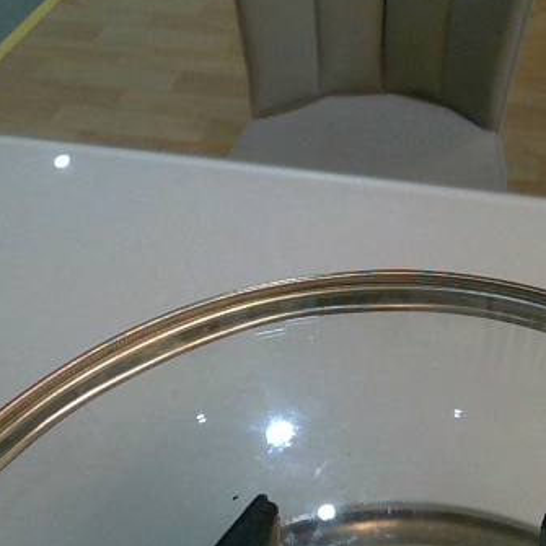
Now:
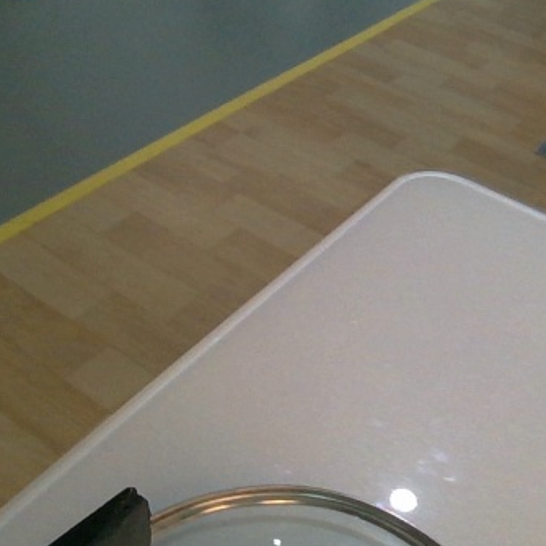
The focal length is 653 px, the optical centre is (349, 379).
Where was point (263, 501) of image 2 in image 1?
out of view
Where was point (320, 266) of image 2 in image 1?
out of view
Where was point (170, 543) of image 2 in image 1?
out of view
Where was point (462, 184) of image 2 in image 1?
[1, 142]
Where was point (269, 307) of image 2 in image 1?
out of view
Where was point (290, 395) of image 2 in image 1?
out of view
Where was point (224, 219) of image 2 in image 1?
out of view
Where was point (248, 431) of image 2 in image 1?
out of view
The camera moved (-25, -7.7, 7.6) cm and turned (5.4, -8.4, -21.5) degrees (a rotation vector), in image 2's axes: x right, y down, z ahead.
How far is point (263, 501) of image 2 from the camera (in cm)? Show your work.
Match in image 1: out of view, so can't triangulate
Depth by eye ≈ 36.0 cm
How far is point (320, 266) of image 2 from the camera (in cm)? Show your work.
Match in image 1: out of view, so can't triangulate
Depth by eye ≈ 50.6 cm
